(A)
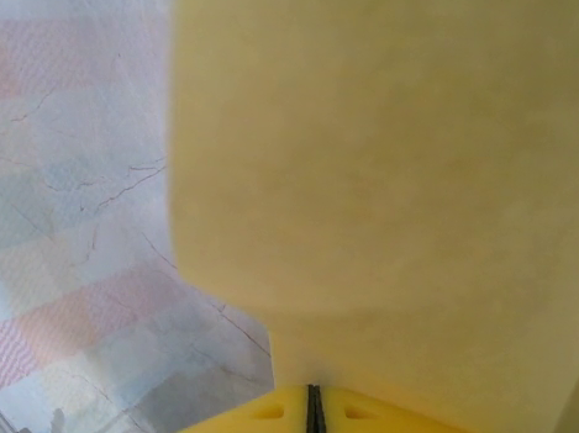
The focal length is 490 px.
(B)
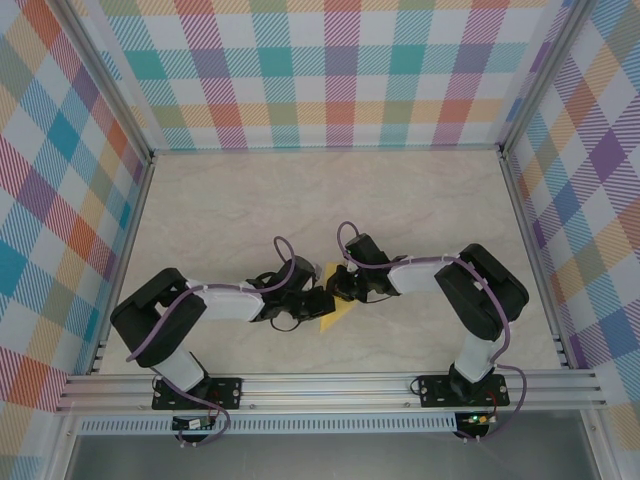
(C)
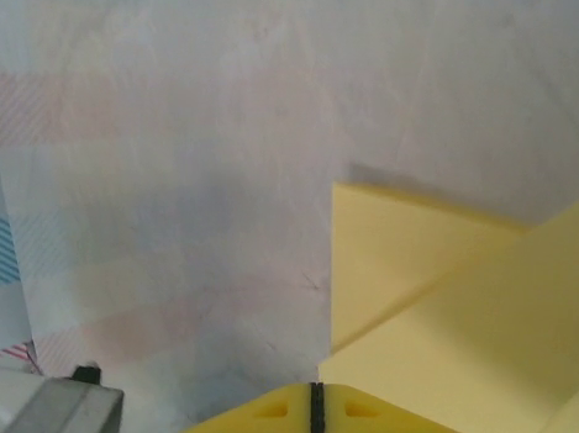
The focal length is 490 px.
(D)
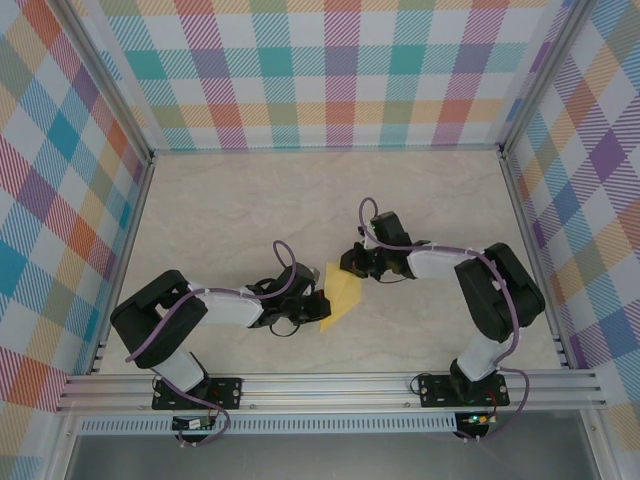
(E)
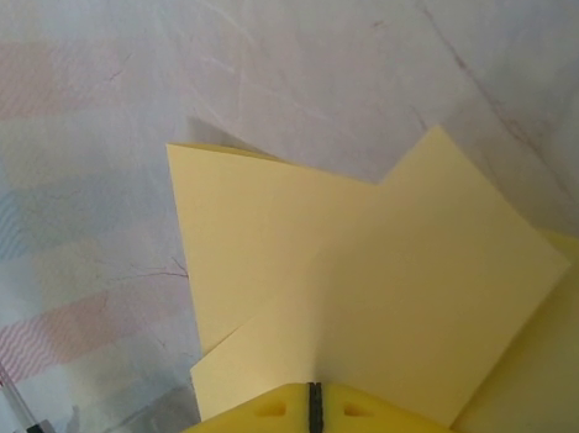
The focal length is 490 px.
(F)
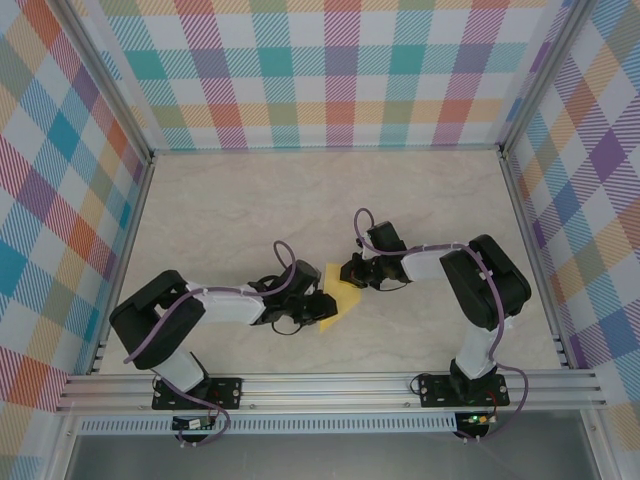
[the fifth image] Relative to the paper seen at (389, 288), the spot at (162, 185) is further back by 2in.
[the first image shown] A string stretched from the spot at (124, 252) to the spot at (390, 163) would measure 4in.
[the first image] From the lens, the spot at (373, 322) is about 3in away.
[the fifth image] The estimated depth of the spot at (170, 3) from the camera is 4in.
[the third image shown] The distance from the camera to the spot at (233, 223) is 7in.
